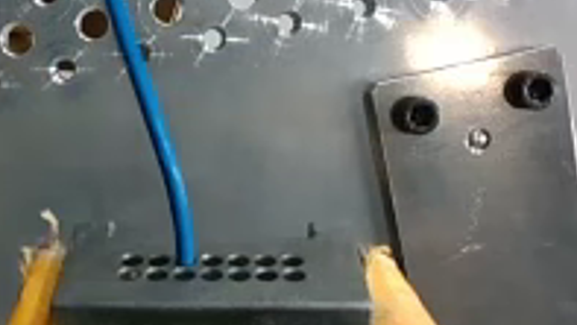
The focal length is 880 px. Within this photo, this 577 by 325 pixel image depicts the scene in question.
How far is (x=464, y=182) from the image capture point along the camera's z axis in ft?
0.780

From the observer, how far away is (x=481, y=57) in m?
0.239

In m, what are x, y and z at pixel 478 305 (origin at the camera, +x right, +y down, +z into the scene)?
(0.050, 0.038, 0.243)

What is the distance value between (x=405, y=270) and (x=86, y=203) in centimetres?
8.7

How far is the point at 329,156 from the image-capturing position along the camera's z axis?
237mm

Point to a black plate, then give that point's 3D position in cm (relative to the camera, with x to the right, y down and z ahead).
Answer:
(490, 226), at (5.3, 1.7, 24.0)

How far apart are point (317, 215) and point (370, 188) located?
16 mm

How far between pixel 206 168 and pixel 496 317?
0.087 meters

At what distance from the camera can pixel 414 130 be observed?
0.230 m

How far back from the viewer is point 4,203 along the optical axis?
226 millimetres

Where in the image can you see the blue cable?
(121, 19)

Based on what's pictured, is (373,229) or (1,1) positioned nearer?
(1,1)

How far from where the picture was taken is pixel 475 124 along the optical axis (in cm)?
23.6

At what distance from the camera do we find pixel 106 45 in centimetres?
22.5

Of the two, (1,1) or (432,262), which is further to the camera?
(432,262)

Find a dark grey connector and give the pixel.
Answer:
(212, 303)

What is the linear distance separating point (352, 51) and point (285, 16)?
2.0 cm

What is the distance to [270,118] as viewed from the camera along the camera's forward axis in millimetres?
233

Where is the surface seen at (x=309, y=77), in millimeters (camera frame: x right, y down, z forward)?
(5, -22, 234)
